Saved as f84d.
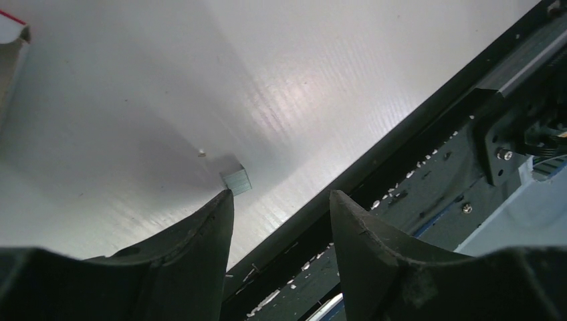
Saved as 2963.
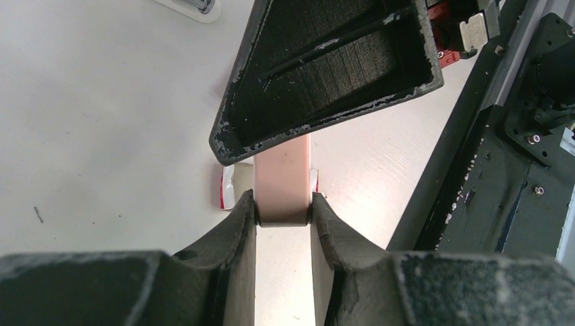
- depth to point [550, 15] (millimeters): 358
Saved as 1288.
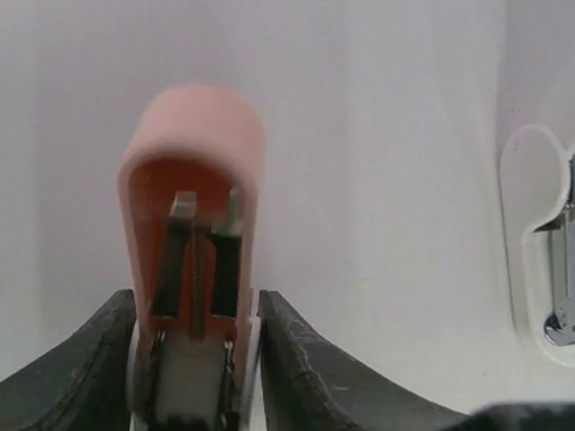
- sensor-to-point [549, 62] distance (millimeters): 173
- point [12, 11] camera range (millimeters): 144
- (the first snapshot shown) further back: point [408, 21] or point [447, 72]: point [447, 72]
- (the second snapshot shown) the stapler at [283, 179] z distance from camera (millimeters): 116
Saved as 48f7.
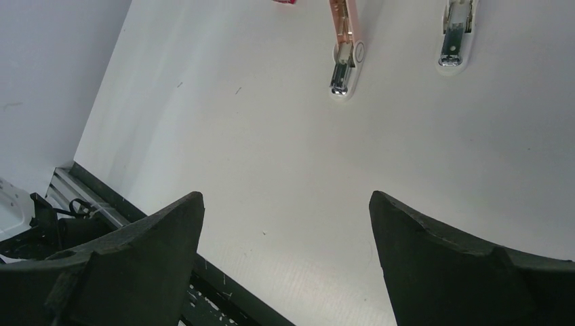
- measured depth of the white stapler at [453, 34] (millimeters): 258
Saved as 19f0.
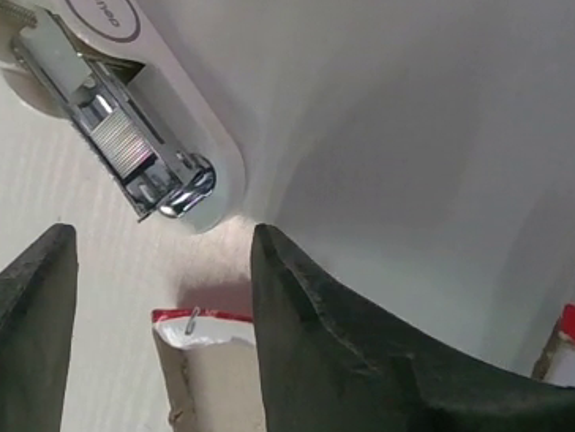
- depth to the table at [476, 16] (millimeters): 126
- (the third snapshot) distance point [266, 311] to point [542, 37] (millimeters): 112
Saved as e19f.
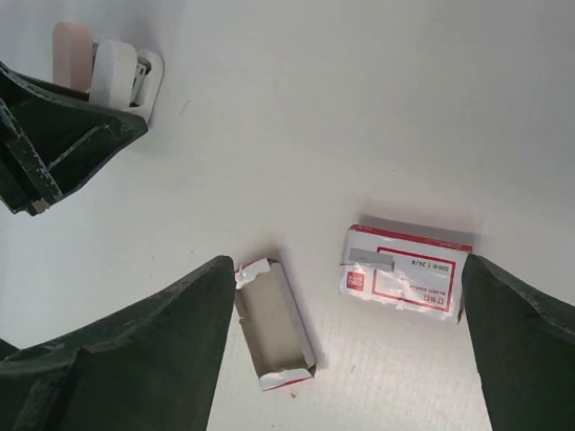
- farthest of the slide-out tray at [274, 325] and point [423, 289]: slide-out tray at [274, 325]
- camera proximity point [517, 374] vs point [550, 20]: point [517, 374]
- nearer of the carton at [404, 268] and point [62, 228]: carton at [404, 268]
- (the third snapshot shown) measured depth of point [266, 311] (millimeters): 132
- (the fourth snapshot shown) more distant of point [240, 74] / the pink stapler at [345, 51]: point [240, 74]
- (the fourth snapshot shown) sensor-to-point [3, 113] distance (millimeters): 613
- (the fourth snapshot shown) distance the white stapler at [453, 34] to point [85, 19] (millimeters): 783
